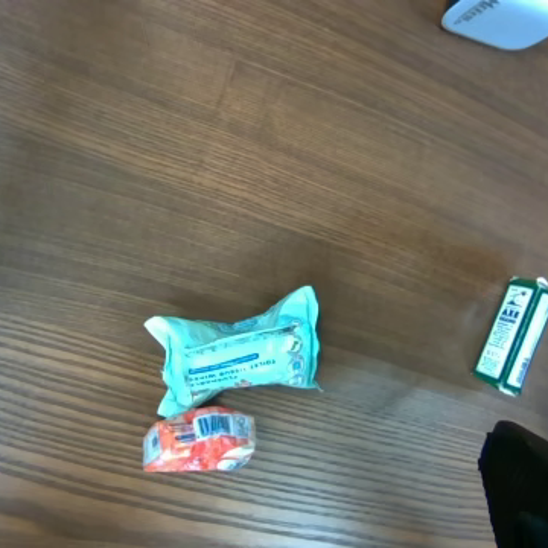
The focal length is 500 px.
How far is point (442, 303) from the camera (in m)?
0.43
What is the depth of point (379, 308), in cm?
40.9
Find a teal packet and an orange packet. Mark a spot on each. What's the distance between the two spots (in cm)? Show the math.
Teal packet: at (258, 350), depth ≈ 33.6 cm
Orange packet: at (197, 442), depth ≈ 32.8 cm
Difference across the image ≈ 7.2 cm
Depth difference = 33.6 - 32.8 = 0.8 cm
Total distance = √(difference across the image² + depth difference²) = √(7.2² + 0.8²) = 7.2 cm
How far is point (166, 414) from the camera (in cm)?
35.1
